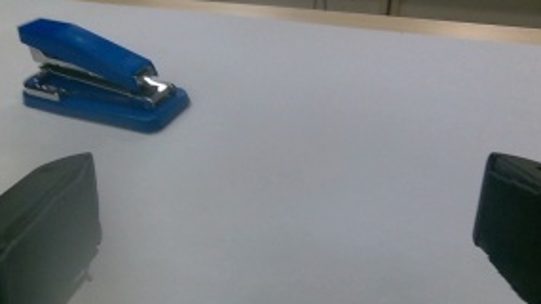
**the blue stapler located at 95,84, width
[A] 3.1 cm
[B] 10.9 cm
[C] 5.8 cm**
C

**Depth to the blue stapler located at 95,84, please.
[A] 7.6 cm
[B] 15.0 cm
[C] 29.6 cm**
C

